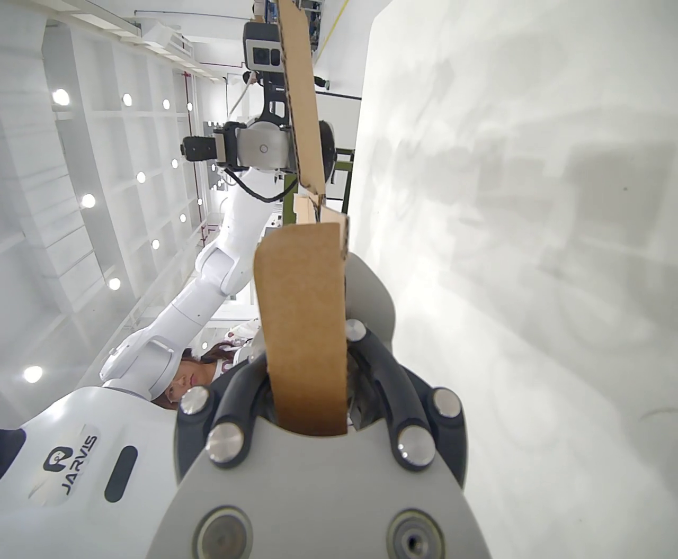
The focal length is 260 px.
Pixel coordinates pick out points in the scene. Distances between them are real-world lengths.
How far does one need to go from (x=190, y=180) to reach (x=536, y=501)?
24.734 ft

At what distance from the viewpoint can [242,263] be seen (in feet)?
1.663

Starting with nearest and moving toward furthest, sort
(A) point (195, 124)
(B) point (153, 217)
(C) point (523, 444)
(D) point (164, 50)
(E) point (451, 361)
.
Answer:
(C) point (523, 444)
(E) point (451, 361)
(D) point (164, 50)
(B) point (153, 217)
(A) point (195, 124)

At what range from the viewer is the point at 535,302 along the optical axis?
0.572 feet

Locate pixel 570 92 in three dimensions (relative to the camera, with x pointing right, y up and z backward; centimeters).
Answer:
(14.9, 10.8, -14.5)

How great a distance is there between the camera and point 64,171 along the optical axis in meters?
3.606

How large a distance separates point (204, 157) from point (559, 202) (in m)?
0.284

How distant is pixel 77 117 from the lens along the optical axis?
11.753 feet

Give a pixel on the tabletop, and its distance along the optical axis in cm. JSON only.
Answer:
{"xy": [502, 212], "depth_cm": 20.4}

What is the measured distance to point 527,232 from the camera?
0.593 feet

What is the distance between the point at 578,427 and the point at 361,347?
16.9cm

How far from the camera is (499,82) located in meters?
0.201

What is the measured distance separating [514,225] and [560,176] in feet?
0.152

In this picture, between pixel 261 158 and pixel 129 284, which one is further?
pixel 129 284

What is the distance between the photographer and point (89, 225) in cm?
411.2

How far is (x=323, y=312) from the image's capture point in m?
0.073

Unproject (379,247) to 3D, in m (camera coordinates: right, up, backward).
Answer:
(0.084, 0.032, -0.482)
